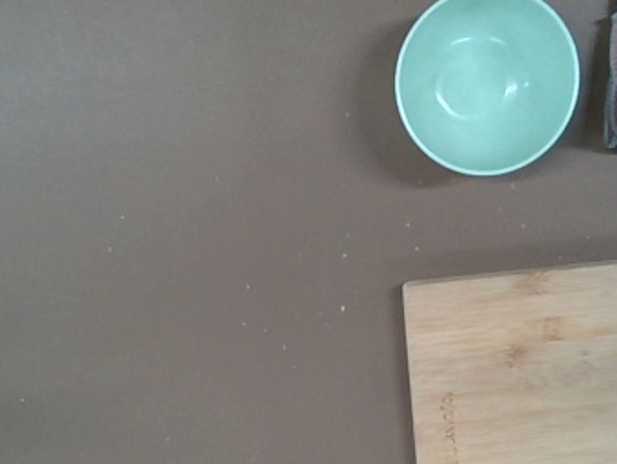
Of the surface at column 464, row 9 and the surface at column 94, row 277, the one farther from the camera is the surface at column 94, row 277.
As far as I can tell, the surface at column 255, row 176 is 52.2 cm from the camera.
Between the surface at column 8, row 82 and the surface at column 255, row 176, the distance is 18.9 cm.
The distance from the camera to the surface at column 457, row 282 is 51.4 cm.
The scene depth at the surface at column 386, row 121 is 51.3 cm.
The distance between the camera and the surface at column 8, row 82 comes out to 51.9 cm.
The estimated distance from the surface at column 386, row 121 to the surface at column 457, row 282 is 12.9 cm.
